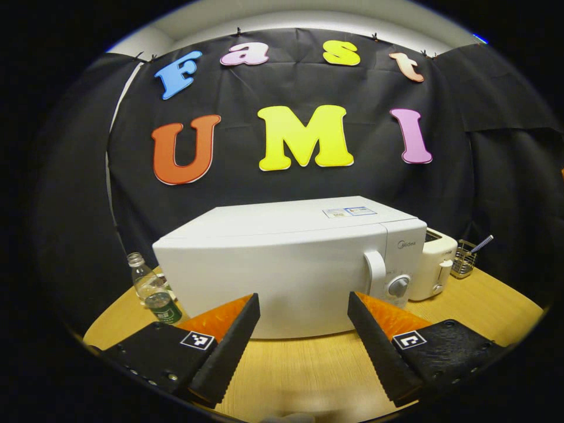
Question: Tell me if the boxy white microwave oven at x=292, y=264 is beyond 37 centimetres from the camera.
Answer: no

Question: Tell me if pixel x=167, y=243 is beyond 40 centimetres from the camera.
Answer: no

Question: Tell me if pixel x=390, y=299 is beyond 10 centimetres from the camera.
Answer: yes

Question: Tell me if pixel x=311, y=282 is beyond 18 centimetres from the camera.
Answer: yes

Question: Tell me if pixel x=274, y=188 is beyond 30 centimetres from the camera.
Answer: yes

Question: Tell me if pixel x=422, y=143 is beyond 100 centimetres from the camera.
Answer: no

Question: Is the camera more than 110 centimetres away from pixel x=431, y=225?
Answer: no

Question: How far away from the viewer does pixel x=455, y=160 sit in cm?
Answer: 57.3 centimetres

